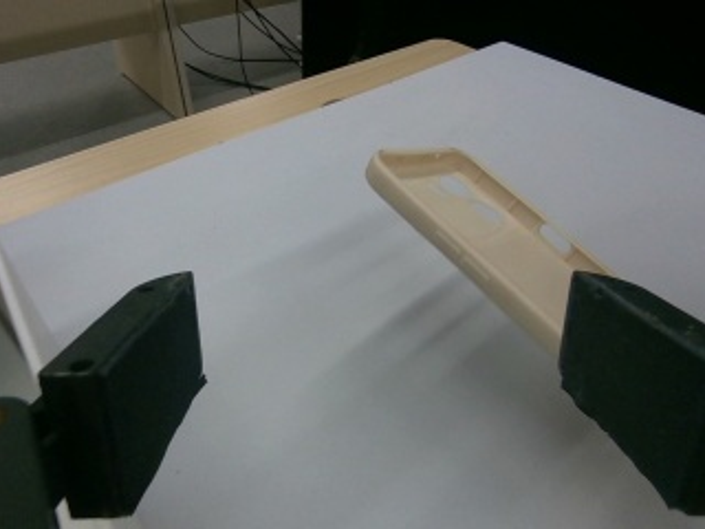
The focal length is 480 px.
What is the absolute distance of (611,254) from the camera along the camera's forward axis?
0.33 m

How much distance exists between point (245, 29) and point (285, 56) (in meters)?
0.20

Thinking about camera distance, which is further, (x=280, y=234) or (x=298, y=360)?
(x=280, y=234)

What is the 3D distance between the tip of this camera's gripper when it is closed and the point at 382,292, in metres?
0.18

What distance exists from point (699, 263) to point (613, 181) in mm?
95

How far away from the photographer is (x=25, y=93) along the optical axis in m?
1.84

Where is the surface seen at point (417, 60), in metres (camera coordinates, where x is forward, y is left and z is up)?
(0.595, -0.081, 0.253)

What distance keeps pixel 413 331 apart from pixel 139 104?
1.88m

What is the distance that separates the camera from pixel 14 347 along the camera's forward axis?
0.21 m

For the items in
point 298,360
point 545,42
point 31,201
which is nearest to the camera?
point 298,360

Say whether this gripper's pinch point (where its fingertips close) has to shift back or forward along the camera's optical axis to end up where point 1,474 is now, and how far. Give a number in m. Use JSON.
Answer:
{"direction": "back", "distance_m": 0.063}

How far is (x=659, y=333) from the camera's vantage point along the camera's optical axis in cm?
7.5

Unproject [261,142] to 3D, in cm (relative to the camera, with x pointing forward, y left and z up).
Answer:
(40.6, 7.8, 10.4)

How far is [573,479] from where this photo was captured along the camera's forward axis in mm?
216

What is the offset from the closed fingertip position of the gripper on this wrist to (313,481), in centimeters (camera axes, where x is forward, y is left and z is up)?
(9.5, 2.4, -8.8)

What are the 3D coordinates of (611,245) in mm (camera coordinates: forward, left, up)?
(333, -179, 13)

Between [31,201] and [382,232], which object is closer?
[382,232]

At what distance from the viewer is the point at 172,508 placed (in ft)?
0.65

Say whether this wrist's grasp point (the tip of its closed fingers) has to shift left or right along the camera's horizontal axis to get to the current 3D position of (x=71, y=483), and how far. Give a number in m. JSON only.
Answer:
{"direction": "left", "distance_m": 0.047}

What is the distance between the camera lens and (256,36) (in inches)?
80.46

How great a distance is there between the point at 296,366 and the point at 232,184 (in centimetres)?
17.1

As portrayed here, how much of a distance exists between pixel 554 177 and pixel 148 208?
0.31m

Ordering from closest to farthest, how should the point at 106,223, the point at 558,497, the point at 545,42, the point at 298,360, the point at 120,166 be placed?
the point at 558,497, the point at 298,360, the point at 106,223, the point at 120,166, the point at 545,42

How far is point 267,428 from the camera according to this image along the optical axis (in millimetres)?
225

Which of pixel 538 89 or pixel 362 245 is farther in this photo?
pixel 538 89

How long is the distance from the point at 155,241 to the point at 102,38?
1.42m

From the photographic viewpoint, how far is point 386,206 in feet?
1.15
